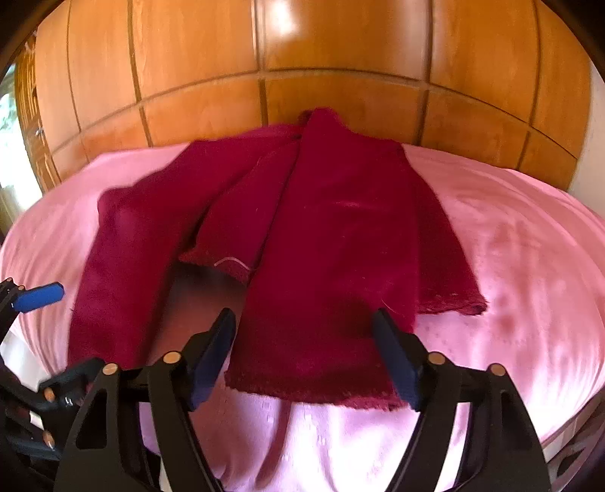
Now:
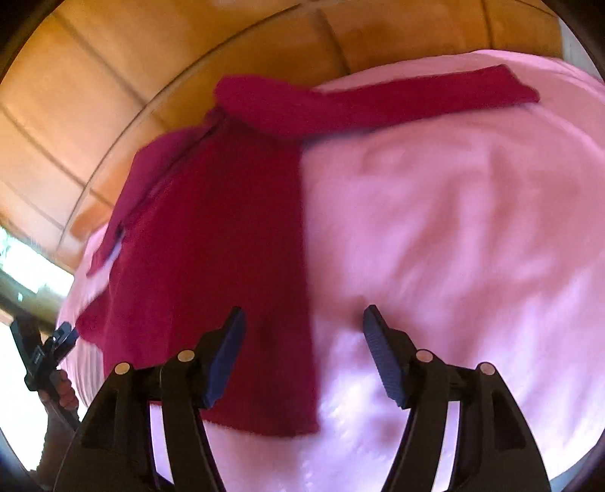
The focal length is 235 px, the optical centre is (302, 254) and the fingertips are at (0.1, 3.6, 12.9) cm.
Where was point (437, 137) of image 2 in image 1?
[493, 202]
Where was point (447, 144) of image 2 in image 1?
[497, 208]
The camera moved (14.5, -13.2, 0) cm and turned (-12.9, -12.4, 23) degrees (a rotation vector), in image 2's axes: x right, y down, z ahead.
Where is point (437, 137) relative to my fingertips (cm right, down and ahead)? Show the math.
In image 1: (493, 202)
Lens distortion: too large to triangulate
Depth ≈ 15.8 cm
Right of the camera ≈ 11.6 cm
Down from the camera ≈ -10.0 cm
Offset = (right, down, depth) − fingertips = (11.6, -10.0, 15.8) − (0.1, 3.6, 12.9) = (11.5, -13.6, 2.9) cm
If I closed now, would that point be between the fingertips? no
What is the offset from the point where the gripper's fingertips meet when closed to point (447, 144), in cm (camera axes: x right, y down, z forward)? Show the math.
In image 1: (497, 208)
Lens distortion: too large to triangulate
Depth ≈ 15.0 cm
Right of the camera ≈ 12.0 cm
Down from the camera ≈ -9.0 cm
Offset = (right, down, depth) − fingertips = (12.0, -9.0, 15.0) − (0.1, 3.6, 12.9) = (11.9, -12.6, 2.1) cm
If I closed now, would that point be between the fingertips? no
